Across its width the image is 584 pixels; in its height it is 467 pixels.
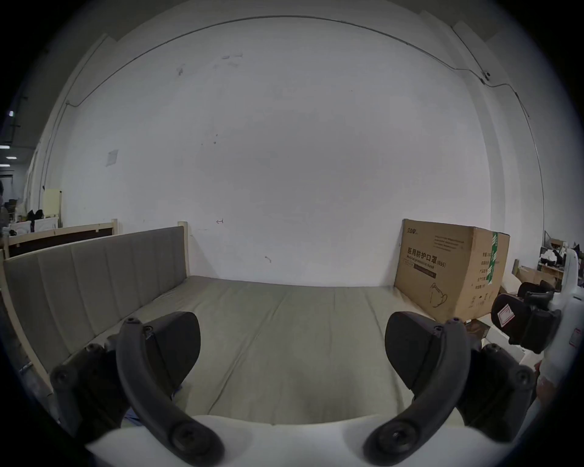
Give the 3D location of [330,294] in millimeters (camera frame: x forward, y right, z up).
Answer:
(979, 226, -362)

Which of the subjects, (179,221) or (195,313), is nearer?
(195,313)

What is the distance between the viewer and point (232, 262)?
3.604 ft

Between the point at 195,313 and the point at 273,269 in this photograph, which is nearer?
the point at 195,313

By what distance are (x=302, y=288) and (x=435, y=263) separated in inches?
31.73

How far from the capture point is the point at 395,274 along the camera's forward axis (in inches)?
43.79

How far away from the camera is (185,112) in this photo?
0.95m

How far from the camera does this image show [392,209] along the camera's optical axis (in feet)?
3.46

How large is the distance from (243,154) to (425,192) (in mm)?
1328

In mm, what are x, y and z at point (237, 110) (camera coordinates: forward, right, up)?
(969, -384, 870)

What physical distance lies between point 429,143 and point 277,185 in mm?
1270

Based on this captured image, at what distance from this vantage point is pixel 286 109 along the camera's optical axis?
3.184ft

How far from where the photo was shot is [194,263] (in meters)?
1.09

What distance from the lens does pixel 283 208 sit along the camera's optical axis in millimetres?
1057

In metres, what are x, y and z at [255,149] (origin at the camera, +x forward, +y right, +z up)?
(1.010, -0.237, 0.546)

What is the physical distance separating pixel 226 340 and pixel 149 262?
1.857ft

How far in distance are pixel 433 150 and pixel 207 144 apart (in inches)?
67.89

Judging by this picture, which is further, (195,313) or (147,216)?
(147,216)

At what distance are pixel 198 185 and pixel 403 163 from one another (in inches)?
56.78

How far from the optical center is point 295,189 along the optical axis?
3.421 ft

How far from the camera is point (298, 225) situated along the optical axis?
42.16 inches
